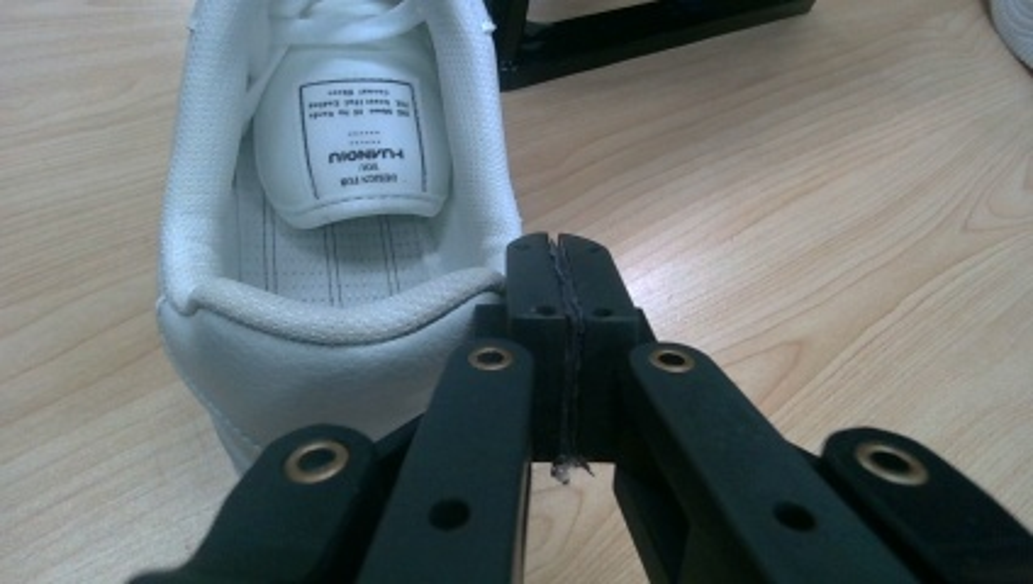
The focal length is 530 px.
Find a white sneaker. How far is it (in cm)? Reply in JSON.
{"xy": [342, 222], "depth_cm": 16.7}
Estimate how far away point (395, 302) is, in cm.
9.8
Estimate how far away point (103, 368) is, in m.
0.165
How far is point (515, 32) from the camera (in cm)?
24.8
